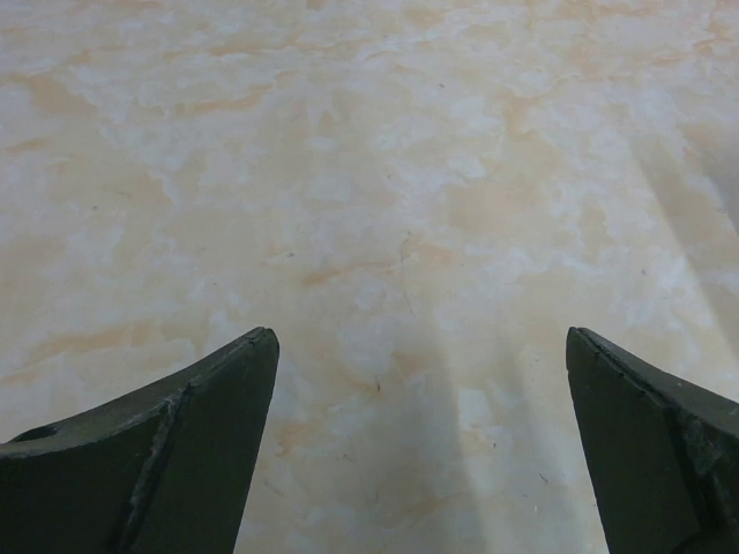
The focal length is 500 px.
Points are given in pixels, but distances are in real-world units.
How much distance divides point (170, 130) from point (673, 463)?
11.39 inches

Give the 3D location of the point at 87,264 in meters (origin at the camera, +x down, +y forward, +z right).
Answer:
(-0.006, 0.248, -0.132)

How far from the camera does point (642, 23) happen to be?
32.3 cm

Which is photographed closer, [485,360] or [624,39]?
[485,360]

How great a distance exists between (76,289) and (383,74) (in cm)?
20.4

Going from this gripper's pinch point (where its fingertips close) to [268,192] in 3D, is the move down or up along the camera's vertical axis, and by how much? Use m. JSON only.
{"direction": "up", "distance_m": 0.063}

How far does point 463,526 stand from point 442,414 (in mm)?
42

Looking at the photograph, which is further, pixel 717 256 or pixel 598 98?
pixel 598 98

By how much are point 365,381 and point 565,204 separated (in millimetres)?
137

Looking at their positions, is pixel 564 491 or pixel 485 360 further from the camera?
pixel 485 360

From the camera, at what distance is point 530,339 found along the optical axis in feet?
0.703

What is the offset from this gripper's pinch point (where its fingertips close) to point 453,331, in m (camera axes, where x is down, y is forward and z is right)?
(0.005, 0.070, 0.022)

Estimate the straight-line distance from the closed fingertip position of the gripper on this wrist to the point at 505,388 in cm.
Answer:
7.5

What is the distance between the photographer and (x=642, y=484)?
0.304 feet

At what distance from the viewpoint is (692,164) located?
259 millimetres

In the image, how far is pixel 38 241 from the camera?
0.842 ft

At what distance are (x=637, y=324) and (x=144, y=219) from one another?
0.242 meters

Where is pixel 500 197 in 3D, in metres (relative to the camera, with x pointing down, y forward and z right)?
(-0.041, 0.254, 0.069)

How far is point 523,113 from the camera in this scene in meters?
0.284

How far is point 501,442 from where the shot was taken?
193 millimetres

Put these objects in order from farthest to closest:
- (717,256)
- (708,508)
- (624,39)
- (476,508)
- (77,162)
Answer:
(624,39) > (77,162) > (717,256) > (476,508) > (708,508)

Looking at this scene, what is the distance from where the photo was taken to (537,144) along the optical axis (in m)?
0.271

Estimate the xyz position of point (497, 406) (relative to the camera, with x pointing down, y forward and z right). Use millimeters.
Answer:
(53, 200, 53)

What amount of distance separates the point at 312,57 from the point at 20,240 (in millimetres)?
190

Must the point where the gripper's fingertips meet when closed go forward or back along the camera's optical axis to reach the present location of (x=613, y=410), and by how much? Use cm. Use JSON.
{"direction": "back", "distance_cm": 4.2}

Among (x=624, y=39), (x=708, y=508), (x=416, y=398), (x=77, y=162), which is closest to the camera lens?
(x=708, y=508)

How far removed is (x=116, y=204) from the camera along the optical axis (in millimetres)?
266
